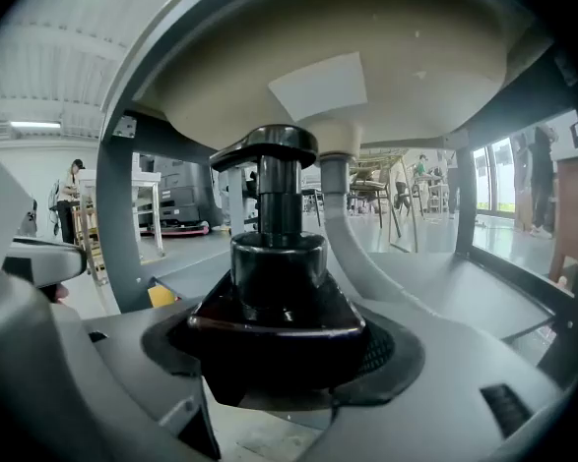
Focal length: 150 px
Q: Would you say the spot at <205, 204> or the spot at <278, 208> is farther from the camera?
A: spot at <205, 204>
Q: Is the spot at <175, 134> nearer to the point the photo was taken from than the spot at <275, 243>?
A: no
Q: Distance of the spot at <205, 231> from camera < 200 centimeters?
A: yes
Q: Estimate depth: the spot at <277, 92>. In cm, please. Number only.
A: 11.1
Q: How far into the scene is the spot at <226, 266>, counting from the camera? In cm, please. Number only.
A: 29.7
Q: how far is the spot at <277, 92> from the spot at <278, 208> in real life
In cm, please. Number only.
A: 12.3
